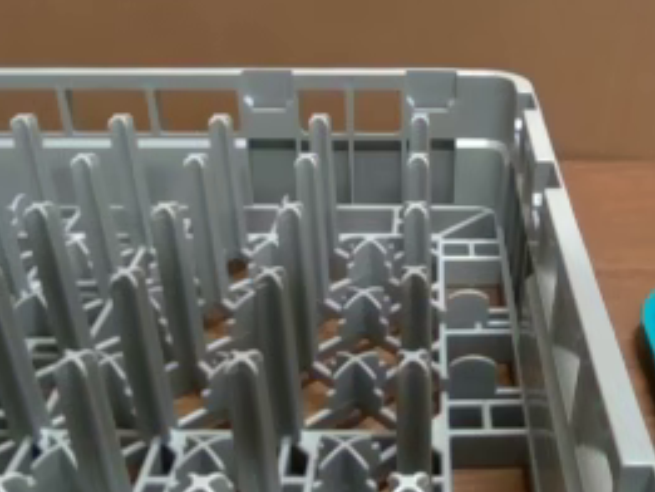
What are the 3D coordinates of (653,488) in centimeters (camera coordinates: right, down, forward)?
(7.8, 5.8, 18.5)

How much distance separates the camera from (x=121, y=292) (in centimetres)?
30.7

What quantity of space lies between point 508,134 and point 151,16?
271 millimetres

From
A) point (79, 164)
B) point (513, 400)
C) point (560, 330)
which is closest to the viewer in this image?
point (560, 330)

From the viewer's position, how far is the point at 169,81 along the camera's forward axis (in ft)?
1.582

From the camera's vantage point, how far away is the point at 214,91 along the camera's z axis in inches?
19.15

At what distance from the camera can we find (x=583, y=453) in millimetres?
228

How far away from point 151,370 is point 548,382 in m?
0.150

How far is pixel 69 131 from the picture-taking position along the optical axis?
491 mm

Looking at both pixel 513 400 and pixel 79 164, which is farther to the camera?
pixel 79 164

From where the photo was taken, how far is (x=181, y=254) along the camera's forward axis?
359 mm

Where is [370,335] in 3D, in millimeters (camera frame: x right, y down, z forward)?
(22, 44, 398)

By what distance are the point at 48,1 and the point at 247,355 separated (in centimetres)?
42.9

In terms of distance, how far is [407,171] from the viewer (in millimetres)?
468

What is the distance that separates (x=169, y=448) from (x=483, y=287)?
18.9 cm

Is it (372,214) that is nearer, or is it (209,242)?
(209,242)

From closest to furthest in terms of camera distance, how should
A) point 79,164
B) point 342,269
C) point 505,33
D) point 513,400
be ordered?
point 513,400 → point 79,164 → point 342,269 → point 505,33

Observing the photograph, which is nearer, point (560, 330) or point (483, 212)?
point (560, 330)

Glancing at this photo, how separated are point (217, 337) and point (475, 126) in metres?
0.194

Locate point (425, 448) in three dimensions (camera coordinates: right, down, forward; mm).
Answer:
(39, 79, 313)

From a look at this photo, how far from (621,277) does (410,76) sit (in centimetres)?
16.7

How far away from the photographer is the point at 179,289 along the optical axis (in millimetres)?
364

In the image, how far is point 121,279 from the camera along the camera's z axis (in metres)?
0.306
